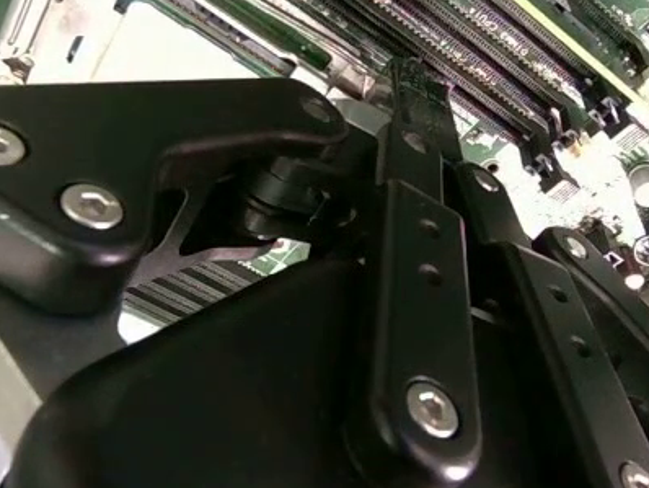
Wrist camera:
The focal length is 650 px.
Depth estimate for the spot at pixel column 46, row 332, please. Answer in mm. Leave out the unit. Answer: 73
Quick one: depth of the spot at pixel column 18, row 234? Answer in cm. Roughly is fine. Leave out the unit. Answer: 7
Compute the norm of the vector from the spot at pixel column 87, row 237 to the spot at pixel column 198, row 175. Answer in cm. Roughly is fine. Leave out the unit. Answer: 3
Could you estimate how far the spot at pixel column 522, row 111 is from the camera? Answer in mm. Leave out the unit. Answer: 160
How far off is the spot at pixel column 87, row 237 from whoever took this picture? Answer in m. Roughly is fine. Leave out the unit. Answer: 0.07
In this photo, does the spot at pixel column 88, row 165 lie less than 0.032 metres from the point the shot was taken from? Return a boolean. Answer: false
